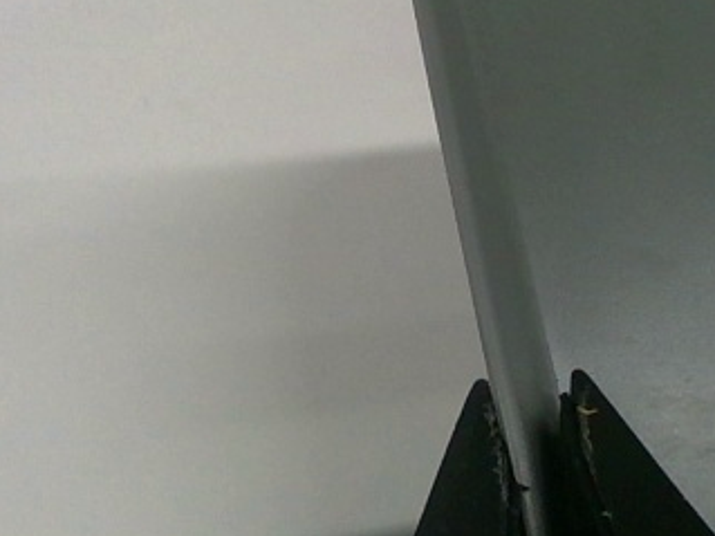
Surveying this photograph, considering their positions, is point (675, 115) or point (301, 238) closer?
point (675, 115)

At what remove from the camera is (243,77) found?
0.265 meters

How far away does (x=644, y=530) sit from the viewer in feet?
0.241

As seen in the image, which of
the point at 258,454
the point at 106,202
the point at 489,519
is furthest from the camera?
the point at 106,202

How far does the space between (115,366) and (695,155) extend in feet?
0.502

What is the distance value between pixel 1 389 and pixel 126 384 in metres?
0.029

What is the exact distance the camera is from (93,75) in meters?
0.268

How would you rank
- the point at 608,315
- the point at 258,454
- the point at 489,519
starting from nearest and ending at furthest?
1. the point at 489,519
2. the point at 608,315
3. the point at 258,454

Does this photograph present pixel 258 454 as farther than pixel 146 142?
No

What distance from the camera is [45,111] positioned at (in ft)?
0.858

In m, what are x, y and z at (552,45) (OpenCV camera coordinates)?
(0.027, -0.031, 0.124)

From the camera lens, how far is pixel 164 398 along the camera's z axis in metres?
0.220

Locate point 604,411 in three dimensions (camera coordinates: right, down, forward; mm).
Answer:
(23, 14, 85)

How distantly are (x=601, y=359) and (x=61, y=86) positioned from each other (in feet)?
0.678

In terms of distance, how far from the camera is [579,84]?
12.2cm

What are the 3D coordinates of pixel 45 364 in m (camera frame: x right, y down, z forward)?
(-0.073, 0.022, 0.225)

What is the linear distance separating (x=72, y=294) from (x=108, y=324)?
0.50 inches

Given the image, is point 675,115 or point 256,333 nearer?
point 675,115

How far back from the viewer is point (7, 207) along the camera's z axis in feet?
0.806

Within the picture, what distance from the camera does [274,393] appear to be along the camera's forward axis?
0.220m

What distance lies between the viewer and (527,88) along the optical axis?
0.121 m

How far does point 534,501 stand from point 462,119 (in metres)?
0.051
